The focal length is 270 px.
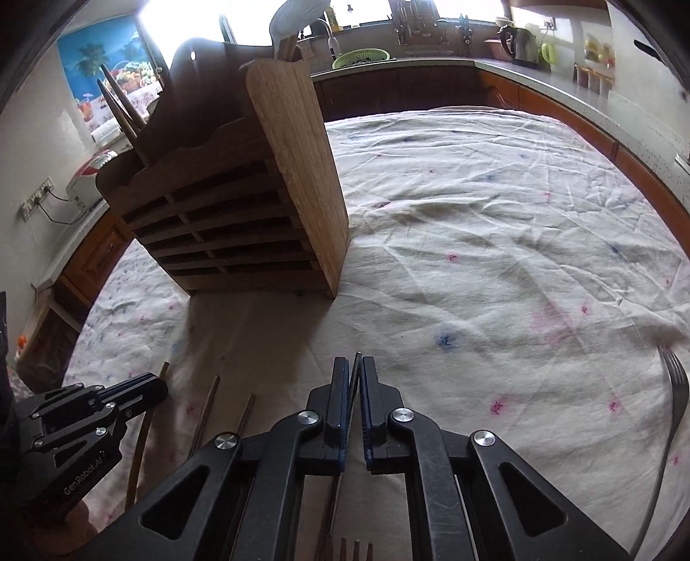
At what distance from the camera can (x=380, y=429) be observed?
0.248 feet

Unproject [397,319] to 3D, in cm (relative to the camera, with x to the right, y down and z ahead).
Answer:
(2.6, 1.3, 14.8)

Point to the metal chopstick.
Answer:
(356,367)

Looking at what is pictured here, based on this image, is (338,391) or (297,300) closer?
(338,391)

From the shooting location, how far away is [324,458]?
0.220 feet

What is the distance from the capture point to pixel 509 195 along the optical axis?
0.190 m

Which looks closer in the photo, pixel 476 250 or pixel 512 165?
pixel 476 250

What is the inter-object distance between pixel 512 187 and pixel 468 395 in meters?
0.191

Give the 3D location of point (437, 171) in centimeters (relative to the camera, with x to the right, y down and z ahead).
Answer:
(8.5, -12.1, 23.0)

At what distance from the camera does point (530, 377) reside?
108 mm

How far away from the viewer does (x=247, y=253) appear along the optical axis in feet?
0.479

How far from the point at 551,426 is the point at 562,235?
0.142 m

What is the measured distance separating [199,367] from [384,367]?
4.87 inches

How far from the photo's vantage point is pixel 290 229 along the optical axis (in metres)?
0.125

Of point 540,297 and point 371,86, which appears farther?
point 371,86

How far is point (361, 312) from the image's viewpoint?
0.156 meters

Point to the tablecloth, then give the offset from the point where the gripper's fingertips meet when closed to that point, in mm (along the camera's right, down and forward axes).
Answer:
(496,259), offset (94, -61, 26)

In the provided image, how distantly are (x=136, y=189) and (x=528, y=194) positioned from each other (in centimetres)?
29.7

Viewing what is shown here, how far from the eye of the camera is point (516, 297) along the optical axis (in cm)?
13.6
